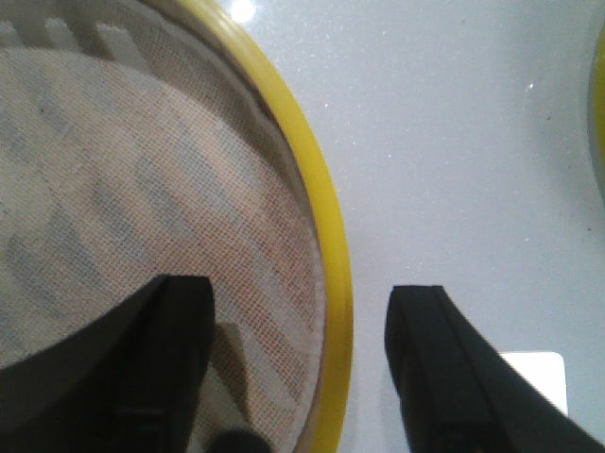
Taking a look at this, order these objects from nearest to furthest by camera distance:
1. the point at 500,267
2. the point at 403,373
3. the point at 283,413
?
the point at 403,373
the point at 283,413
the point at 500,267

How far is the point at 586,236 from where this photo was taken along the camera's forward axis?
0.594 feet

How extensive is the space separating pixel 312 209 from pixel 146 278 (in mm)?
62

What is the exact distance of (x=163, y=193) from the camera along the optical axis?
6.12 inches

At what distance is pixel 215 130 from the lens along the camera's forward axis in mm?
156

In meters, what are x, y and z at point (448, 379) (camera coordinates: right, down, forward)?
(0.025, 0.030, 0.080)

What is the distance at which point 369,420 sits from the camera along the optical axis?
17.2 cm

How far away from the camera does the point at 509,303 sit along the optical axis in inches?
7.02

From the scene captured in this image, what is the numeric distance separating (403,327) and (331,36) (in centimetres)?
13.1

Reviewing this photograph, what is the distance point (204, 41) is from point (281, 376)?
10.9cm

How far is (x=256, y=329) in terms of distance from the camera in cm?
15.2

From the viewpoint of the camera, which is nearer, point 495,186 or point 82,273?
point 82,273

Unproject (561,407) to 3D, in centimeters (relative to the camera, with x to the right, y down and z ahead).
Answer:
(9.7, 7.6, 17.5)

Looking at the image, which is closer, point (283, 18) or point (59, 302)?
point (59, 302)

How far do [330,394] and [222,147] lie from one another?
84 millimetres

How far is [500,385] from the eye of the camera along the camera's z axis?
0.078 metres

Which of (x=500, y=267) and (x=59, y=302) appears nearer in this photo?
(x=59, y=302)

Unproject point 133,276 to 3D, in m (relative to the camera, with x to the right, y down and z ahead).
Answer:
(-0.056, 0.024, 0.153)

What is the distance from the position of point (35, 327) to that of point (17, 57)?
91 mm

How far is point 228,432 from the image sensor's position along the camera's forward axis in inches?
5.92

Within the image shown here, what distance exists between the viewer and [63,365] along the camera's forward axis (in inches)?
2.85

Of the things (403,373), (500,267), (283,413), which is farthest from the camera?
(500,267)

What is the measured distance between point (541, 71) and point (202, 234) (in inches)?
5.83
